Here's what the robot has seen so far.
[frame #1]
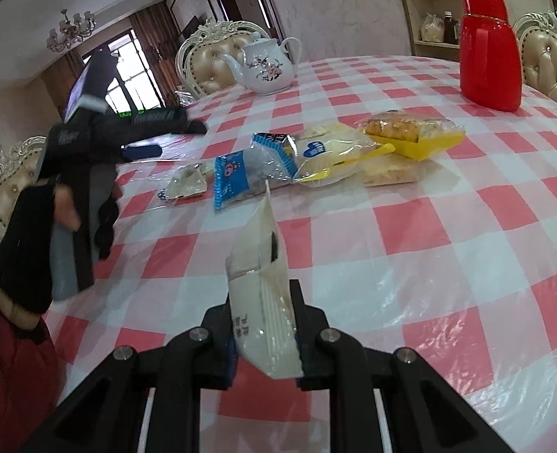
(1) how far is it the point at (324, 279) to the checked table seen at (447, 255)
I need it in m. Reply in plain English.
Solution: A straight line from the point at (324, 279) to the checked table seen at (447, 255) would be 0.095 m long.
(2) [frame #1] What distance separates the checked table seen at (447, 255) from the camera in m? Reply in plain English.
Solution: Relative to the camera, the checked table seen at (447, 255) sits at a depth of 0.155 m.
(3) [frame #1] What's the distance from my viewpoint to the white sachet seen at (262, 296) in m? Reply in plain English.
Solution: The image puts the white sachet seen at (262, 296) at a depth of 0.091 m.
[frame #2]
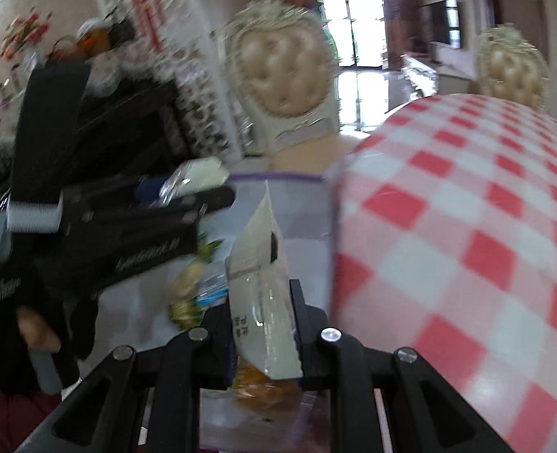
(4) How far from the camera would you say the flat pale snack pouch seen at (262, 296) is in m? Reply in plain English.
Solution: As far as I can tell, the flat pale snack pouch seen at (262, 296) is 0.091 m from the camera.
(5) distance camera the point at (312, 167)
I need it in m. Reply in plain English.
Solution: The point at (312, 167) has a depth from the camera of 0.807 m.
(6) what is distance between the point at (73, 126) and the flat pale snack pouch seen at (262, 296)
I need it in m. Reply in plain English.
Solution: The vector from the point at (73, 126) to the flat pale snack pouch seen at (262, 296) has a length of 0.101 m.
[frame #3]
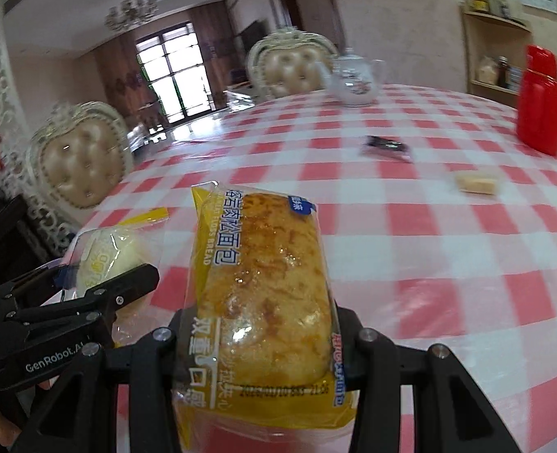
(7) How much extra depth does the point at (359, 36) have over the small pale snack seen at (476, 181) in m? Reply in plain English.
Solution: Compared with the small pale snack seen at (476, 181), the point at (359, 36) is farther from the lens by 1.024 m.
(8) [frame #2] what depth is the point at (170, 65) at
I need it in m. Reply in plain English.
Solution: The camera sees the point at (170, 65) at a depth of 1.444 m.
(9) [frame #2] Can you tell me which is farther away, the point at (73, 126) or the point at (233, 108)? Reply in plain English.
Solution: Ranking the point at (73, 126) and the point at (233, 108) by depth, the farther comes out as the point at (233, 108).
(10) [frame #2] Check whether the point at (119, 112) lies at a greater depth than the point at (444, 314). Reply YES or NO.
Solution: YES
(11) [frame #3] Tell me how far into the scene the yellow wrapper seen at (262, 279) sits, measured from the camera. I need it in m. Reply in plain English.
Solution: In camera coordinates, the yellow wrapper seen at (262, 279) has a depth of 0.092 m.
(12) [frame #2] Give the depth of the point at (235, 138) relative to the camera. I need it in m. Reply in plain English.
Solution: The point at (235, 138) lies at roughly 1.813 m from the camera.
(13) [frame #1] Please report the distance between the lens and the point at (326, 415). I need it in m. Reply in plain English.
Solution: The range from the camera to the point at (326, 415) is 0.107 m.
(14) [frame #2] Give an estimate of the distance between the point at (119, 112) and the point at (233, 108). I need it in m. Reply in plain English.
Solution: A string stretched from the point at (119, 112) to the point at (233, 108) would measure 0.845 m.
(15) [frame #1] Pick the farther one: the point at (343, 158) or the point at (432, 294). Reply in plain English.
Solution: Looking at the point at (343, 158) and the point at (432, 294), the one further back is the point at (343, 158).
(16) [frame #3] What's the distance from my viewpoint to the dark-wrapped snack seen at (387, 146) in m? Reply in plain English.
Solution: As far as I can tell, the dark-wrapped snack seen at (387, 146) is 0.341 m from the camera.
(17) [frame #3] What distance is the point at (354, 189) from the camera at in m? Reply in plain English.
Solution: The depth of the point at (354, 189) is 0.301 m.
